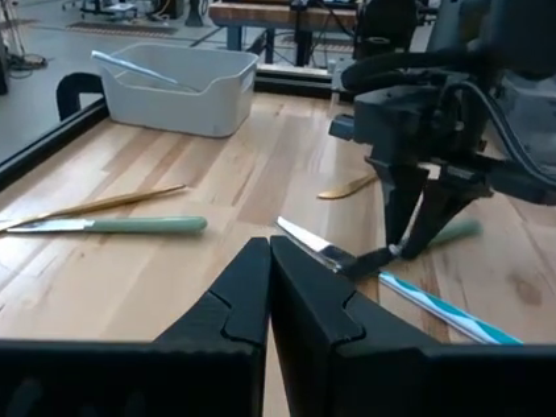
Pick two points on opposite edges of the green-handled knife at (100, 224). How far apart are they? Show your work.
Physical size ~ 16.3 cm
Edges: (23, 224), (206, 224)
Size in pixels = 206 - 23 = 183 px
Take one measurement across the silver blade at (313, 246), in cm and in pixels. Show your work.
Physical size ~ 6.8 cm
Edges: (282, 229), (349, 266)
Size in pixels = sqrt((349 - 282)**2 + (266 - 229)**2) = 77 px
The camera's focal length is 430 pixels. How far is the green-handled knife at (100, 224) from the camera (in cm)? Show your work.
Distance = focal length * physical size / size in pixels = 430 * 16.3 / 183 = 38.3 cm
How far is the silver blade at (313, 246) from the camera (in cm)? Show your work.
Distance = focal length * physical size / size in pixels = 430 * 6.8 / 77 = 38.0 cm
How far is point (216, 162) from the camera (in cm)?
49.5
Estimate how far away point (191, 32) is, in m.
4.449
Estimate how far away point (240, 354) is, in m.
0.035
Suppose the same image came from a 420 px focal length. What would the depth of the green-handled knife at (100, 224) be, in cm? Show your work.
Distance = focal length * physical size / size in pixels = 420 * 16.3 / 183 = 37.4 cm
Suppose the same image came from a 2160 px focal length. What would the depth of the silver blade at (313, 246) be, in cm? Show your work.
Distance = focal length * physical size / size in pixels = 2160 * 6.8 / 77 = 190.8 cm
